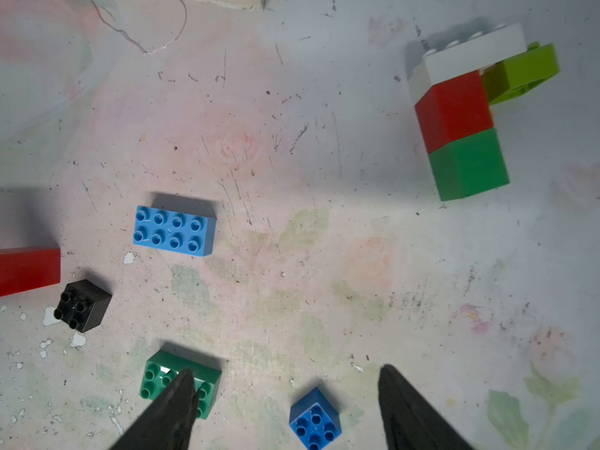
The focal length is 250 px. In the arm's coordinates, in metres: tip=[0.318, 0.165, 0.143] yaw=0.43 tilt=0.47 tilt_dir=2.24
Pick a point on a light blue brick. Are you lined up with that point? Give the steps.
Light blue brick: pixel (166, 230)
Where the gripper would land: (300, 292)
Error right in the image ≈ -0.114 m
Error up in the image ≈ 0.050 m
Image right, in the arm's axes = (cos(yaw), sin(yaw)) = (cos(0.43), sin(0.43)) = (0.909, 0.417)
Image up, in the arm's axes = (-sin(yaw), cos(yaw)) = (-0.417, 0.909)
Move = error right × image right + error up × image up = -0.114 × (0.909, 0.417) + 0.050 × (-0.417, 0.909) = (-0.124, -0.002) m
Goal = tip + move = (0.318, 0.165) + (-0.124, -0.002) = (0.194, 0.163) m
Distance to move = √((-0.124)² + (-0.002)²) = 0.124 m
Lined up (within 0.02 m)? 0.124 ≥ 0.02, so no
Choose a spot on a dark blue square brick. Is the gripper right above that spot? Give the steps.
Dark blue square brick: pixel (313, 414)
Where the gripper would land: (300, 292)
Error right in the image ≈ 0.013 m
Error up in the image ≈ -0.090 m
Image right, in the arm's axes = (cos(yaw), sin(yaw)) = (cos(0.43), sin(0.43)) = (0.909, 0.417)
Image up, in the arm's axes = (-sin(yaw), cos(yaw)) = (-0.417, 0.909)
Move = error right × image right + error up × image up = 0.013 × (0.909, 0.417) + (-0.090) × (-0.417, 0.909) = (0.049, -0.076) m
Goal = tip + move = (0.318, 0.165) + (0.049, -0.076) = (0.367, 0.089) m
Distance to move = √(0.049² + (-0.076)²) = 0.090 m
Lined up (within 0.02 m)? 0.090 ≥ 0.02, so no
